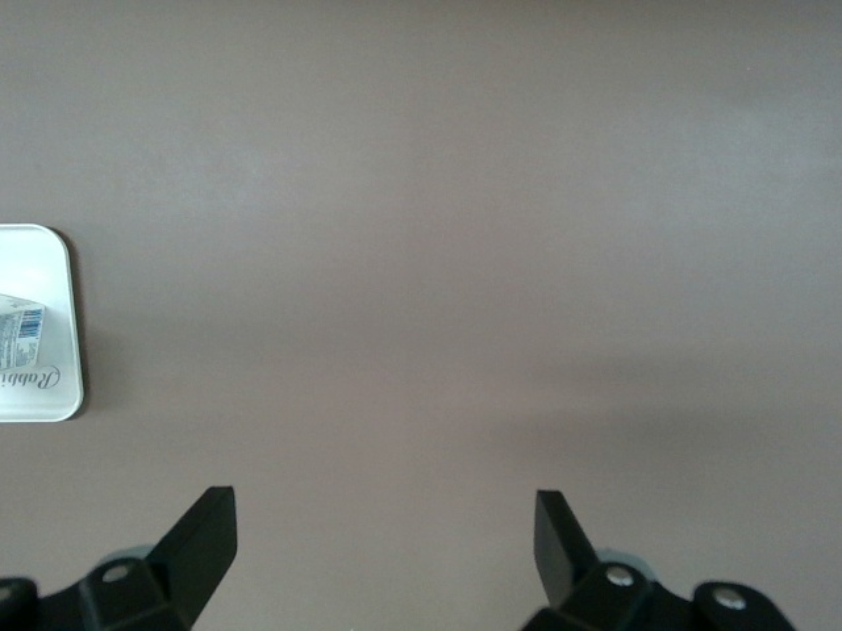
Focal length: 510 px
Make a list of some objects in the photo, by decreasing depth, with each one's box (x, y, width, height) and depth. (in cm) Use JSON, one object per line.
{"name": "white tray", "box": [0, 225, 83, 198], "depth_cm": 54.6}
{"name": "small white box", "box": [0, 294, 45, 77], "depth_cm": 53.7}

